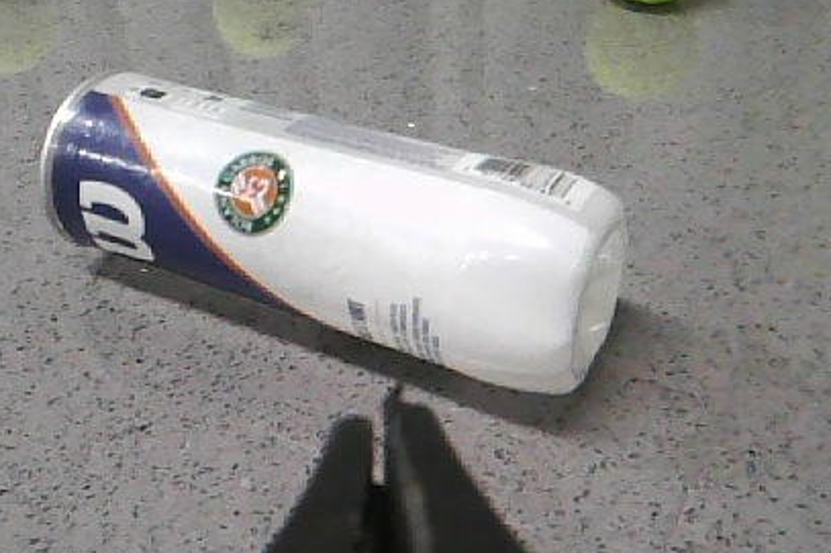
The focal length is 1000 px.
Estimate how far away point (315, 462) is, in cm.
32.1
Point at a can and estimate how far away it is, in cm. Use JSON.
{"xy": [333, 231], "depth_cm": 31.7}
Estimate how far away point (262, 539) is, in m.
0.298
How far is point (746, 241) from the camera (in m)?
0.410
